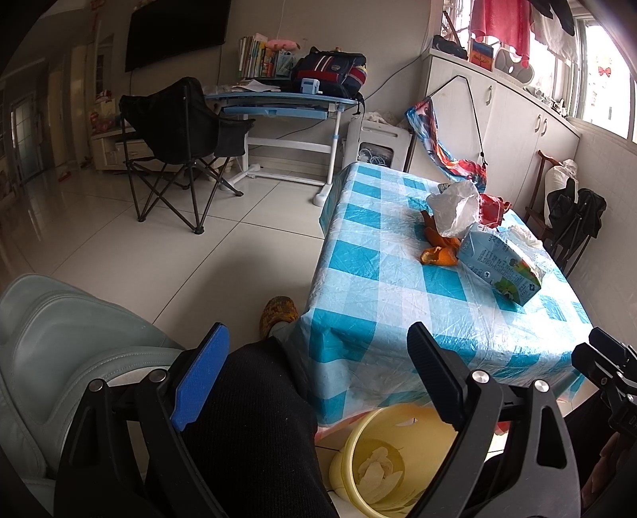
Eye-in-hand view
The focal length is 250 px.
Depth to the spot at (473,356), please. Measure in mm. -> around 190 millimeters
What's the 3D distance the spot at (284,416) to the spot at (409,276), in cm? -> around 19.8 centimeters
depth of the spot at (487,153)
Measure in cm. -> around 108.1 centimeters
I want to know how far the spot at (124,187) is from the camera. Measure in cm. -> around 133.7 centimeters
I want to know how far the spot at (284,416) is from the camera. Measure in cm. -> around 13.8 centimeters
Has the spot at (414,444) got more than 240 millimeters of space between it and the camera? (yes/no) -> yes
